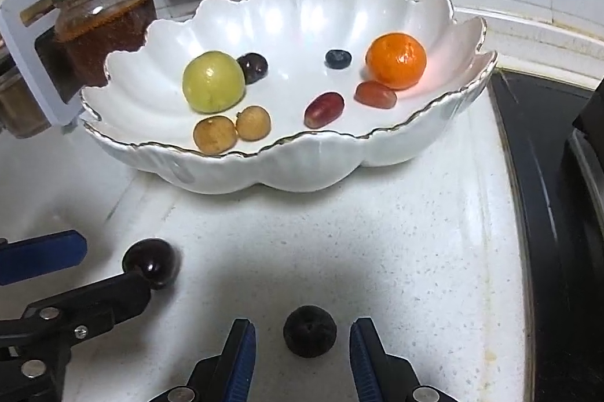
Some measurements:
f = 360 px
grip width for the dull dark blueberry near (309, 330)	2.3 centimetres.
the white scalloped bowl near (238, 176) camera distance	15.6 centimetres.
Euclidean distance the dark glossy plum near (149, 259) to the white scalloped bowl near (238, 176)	6.1 centimetres.
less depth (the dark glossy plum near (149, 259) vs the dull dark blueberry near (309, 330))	The dull dark blueberry.
